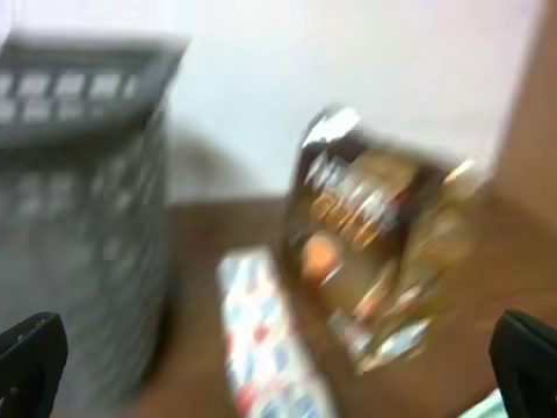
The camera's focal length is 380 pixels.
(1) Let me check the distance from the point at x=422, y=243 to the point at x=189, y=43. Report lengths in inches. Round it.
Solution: 17 inches
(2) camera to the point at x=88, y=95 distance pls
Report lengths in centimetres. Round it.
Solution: 40 centimetres
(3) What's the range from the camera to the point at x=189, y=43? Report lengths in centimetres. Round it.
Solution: 55 centimetres
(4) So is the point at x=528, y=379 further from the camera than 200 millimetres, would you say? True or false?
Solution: false
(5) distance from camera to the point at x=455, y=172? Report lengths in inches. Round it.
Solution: 12 inches
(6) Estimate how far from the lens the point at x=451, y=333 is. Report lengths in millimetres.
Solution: 420 millimetres
